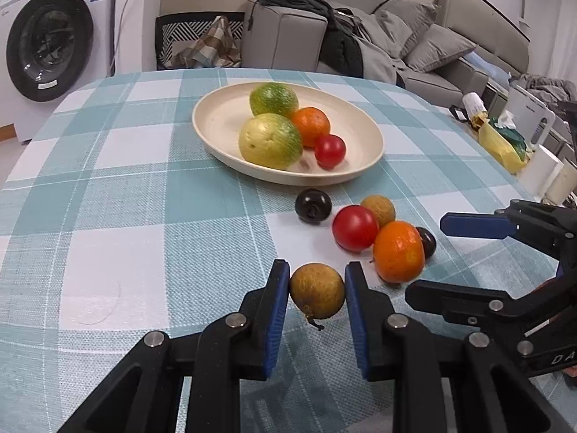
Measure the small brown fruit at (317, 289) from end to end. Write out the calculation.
Physical size ≈ 2.5 cm
Edges: (299, 309), (336, 270)
Size in pixels = √((336 − 299)² + (309 − 270)²) = 54 px
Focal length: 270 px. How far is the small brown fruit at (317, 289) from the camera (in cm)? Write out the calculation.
Distance = focal length × physical size ÷ size in pixels = 270 × 2.5 ÷ 54 = 12.5 cm
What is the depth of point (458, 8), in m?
1.948
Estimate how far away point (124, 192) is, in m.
0.219
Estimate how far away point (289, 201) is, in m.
0.266
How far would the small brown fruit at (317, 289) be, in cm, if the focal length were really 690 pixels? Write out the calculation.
Distance = focal length × physical size ÷ size in pixels = 690 × 2.5 ÷ 54 = 31.9 cm
